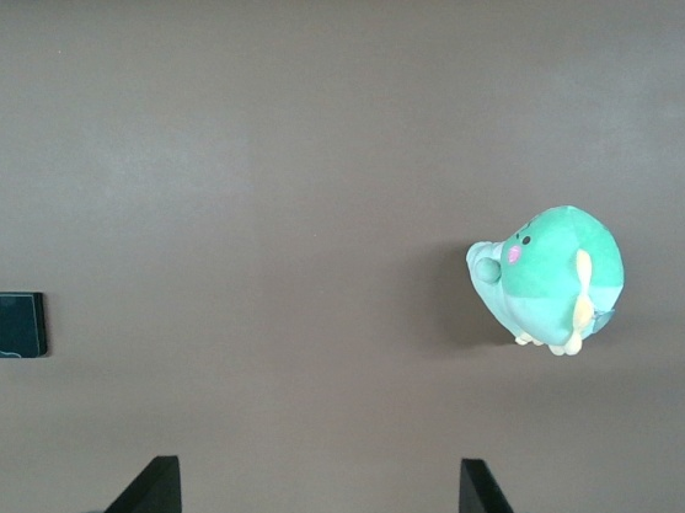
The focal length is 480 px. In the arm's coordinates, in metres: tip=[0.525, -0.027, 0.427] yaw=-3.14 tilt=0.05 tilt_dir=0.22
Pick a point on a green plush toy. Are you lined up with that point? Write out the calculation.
Green plush toy: at (551, 282)
Where the gripper would land: (361, 301)
Gap right in the picture ≈ 0.167 m
Gap up in the picture ≈ 0.040 m
Picture right, in the arm's axes = (cos(yaw), sin(yaw)) = (cos(-3.14), sin(-3.14)) = (-1.000, -0.002)
Picture up, in the arm's axes = (-sin(yaw), cos(yaw)) = (0.002, -1.000)
Move = gap right × picture right + gap up × picture up = 0.167 × (-1.000, -0.002) + 0.040 × (0.002, -1.000) = (-0.167, -0.040) m
Goal = tip + move = (0.525, -0.027) + (-0.167, -0.040) = (0.358, -0.067) m
Distance to move = √((-0.167)² + (-0.040)²) = 0.172 m
Lined up (within 0.02 m)? 0.172 ≥ 0.02, so no
